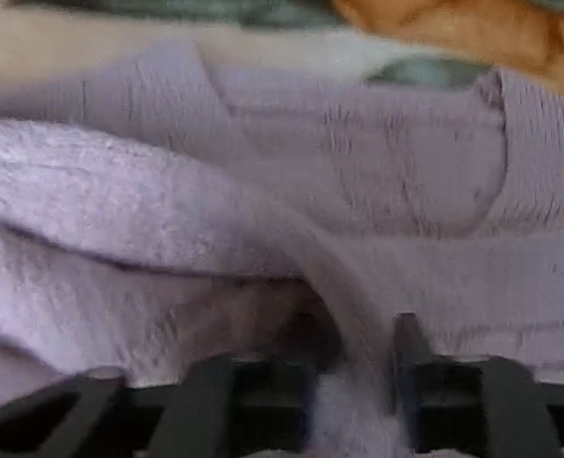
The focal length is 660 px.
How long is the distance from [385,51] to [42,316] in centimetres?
27.2

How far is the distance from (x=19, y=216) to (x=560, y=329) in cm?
18.0

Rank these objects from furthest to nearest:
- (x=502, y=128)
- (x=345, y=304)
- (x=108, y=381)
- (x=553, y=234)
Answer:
(x=502, y=128) → (x=553, y=234) → (x=345, y=304) → (x=108, y=381)

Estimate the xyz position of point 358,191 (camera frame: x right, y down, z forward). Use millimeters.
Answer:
(31, -15, 259)

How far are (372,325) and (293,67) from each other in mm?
206

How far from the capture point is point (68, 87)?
0.260 m

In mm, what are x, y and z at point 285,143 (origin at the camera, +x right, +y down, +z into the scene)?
(1, -36, 272)

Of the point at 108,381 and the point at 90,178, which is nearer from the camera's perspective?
the point at 108,381

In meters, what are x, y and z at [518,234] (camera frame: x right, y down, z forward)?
(0.093, 0.003, 0.245)

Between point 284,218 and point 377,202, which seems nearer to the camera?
point 284,218

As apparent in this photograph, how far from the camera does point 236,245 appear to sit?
162mm

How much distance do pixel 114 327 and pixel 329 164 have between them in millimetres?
137

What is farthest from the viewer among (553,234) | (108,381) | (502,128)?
(502,128)

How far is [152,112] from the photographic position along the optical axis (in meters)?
0.257

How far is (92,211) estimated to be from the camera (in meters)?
0.162

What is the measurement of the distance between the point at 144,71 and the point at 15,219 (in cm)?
12.4

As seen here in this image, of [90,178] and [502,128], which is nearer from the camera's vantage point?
[90,178]

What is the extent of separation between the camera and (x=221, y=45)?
32.7 cm

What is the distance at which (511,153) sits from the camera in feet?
0.961

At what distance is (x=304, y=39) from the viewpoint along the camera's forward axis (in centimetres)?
35.6

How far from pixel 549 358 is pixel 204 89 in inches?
6.90

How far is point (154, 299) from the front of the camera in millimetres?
160

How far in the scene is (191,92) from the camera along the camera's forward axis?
27.0 cm
